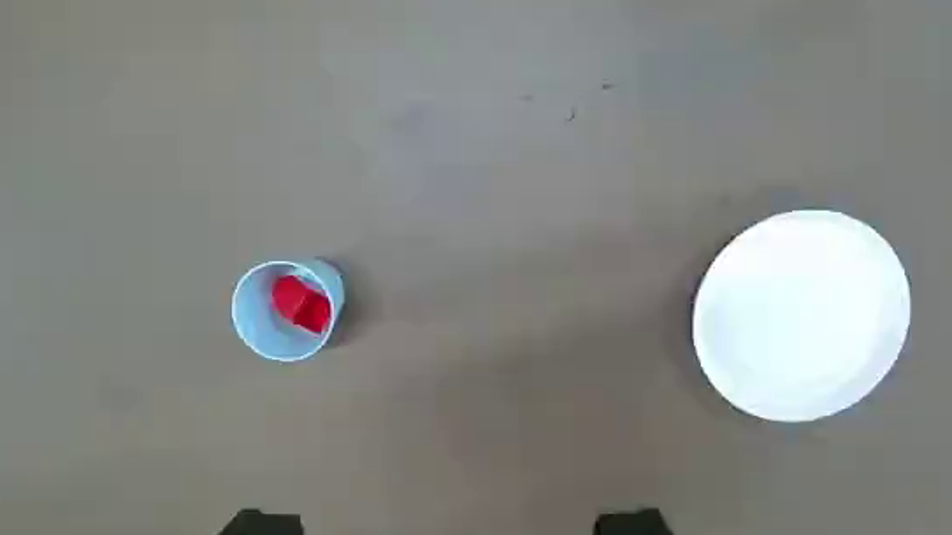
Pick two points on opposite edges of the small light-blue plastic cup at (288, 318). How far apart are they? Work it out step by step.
Physical size ≈ 7.8 cm
Endpoints: (288, 262), (288, 362)
Apparent size = 362 - 262 = 100 px
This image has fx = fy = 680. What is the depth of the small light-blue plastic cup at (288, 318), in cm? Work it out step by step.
Distance from the camera = focal length · physical size / apparent size = 680 · 7.8 / 100 = 53.0 cm
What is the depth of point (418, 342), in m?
0.594
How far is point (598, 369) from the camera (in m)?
0.599
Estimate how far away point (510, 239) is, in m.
0.575
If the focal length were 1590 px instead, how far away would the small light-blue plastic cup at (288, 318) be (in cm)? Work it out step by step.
Distance from the camera = focal length · physical size / apparent size = 1590 · 7.8 / 100 = 124.0 cm
